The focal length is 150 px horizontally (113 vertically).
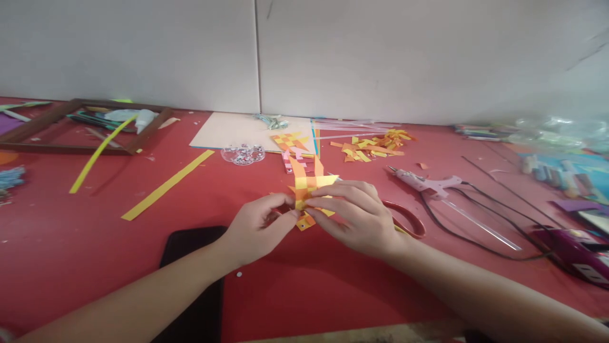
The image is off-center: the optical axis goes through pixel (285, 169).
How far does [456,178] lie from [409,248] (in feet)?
0.963

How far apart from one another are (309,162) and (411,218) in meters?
0.237

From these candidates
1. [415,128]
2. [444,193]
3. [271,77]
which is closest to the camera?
[444,193]

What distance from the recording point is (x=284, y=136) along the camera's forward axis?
1.295 feet

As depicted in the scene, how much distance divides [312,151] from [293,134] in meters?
0.087

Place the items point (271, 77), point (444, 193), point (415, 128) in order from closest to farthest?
point (444, 193)
point (271, 77)
point (415, 128)

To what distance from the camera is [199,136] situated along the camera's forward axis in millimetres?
369

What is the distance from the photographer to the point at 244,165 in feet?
1.048

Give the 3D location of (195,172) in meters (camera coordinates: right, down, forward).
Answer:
(-0.181, 0.007, 0.301)

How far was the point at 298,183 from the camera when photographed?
0.626 ft

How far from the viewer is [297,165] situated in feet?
0.644

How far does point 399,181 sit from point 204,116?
55.8 cm

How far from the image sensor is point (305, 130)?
1.402ft

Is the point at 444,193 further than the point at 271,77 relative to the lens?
No

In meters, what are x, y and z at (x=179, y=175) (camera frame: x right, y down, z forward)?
(-0.206, 0.015, 0.289)

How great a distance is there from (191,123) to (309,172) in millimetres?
361

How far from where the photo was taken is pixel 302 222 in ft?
0.801

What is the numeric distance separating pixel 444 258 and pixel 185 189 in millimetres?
391

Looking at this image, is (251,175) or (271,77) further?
(271,77)

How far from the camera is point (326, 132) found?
0.446 m

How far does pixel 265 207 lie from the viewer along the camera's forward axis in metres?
0.176

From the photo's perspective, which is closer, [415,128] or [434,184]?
[434,184]

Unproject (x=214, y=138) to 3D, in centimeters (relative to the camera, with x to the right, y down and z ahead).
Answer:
(-17.6, -10.4, 36.7)
